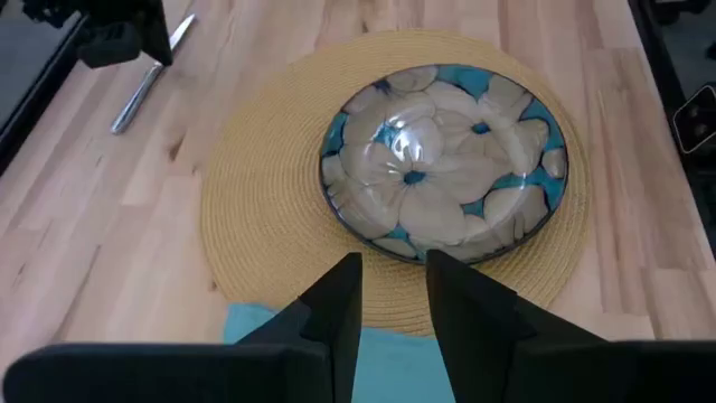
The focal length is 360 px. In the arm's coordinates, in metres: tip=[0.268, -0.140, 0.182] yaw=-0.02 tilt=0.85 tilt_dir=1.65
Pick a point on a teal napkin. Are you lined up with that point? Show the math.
Teal napkin: at (401, 375)
Where the gripper would land if lowered vertically: (402, 346)
Error right in the image ≈ -0.002 m
Error up in the image ≈ -0.019 m
Image right, in the arm's axes = (cos(yaw), sin(yaw)) = (cos(-0.02), sin(-0.02)) = (1.000, -0.020)
Image up, in the arm's axes = (-sin(yaw), cos(yaw)) = (0.020, 1.000)
Move = error right × image right + error up × image up = -0.002 × (1.000, -0.020) + (-0.019) × (0.020, 1.000) = (-0.002, -0.019) m
Goal = tip + move = (0.268, -0.140) + (-0.002, -0.019) = (0.266, -0.159) m
Distance to move = √((-0.002)² + (-0.019)²) = 0.019 m
Lined up (within 0.02 m)? 0.019 < 0.02, so yes
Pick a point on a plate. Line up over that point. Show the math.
Plate: at (443, 166)
Where the gripper would land if lowered vertically: (402, 346)
Error right in the image ≈ 0.045 m
Error up in the image ≈ 0.156 m
Image right, in the arm's axes = (cos(yaw), sin(yaw)) = (cos(-0.02), sin(-0.02)) = (1.000, -0.020)
Image up, in the arm's axes = (-sin(yaw), cos(yaw)) = (0.020, 1.000)
Move = error right × image right + error up × image up = 0.045 × (1.000, -0.020) + 0.156 × (0.020, 1.000) = (0.048, 0.155) m
Goal = tip + move = (0.268, -0.140) + (0.048, 0.155) = (0.316, 0.015) m
Distance to move = √(0.048² + 0.155²) = 0.162 m
Lined up already (within 0.02 m)? 0.162 ≥ 0.02, so no
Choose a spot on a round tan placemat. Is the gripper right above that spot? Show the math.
Round tan placemat: at (276, 240)
Where the gripper would land if lowered vertically: (402, 346)
Error right in the image ≈ -0.111 m
Error up in the image ≈ 0.097 m
Image right, in the arm's axes = (cos(yaw), sin(yaw)) = (cos(-0.02), sin(-0.02)) = (1.000, -0.020)
Image up, in the arm's axes = (-sin(yaw), cos(yaw)) = (0.020, 1.000)
Move = error right × image right + error up × image up = -0.111 × (1.000, -0.020) + 0.097 × (0.020, 1.000) = (-0.109, 0.099) m
Goal = tip + move = (0.268, -0.140) + (-0.109, 0.099) = (0.159, -0.041) m
Distance to move = √((-0.109)² + 0.099²) = 0.147 m
Lined up (within 0.02 m)? 0.147 ≥ 0.02, so no
